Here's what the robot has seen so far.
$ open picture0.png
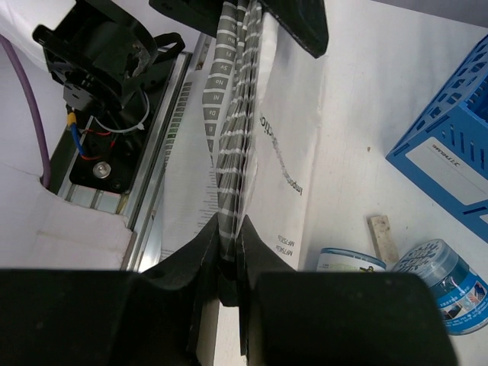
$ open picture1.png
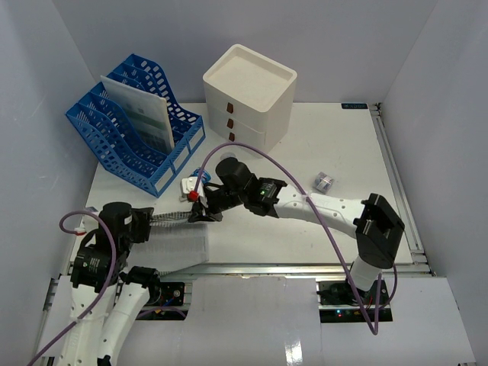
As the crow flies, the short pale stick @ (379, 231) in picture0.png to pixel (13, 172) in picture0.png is 42 cm.
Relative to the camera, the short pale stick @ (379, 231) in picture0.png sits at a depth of 34 cm.
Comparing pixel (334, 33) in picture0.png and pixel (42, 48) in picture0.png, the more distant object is pixel (334, 33) in picture0.png.
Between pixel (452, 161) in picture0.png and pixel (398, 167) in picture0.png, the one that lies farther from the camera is pixel (398, 167) in picture0.png.
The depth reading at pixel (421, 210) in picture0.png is 36 cm.
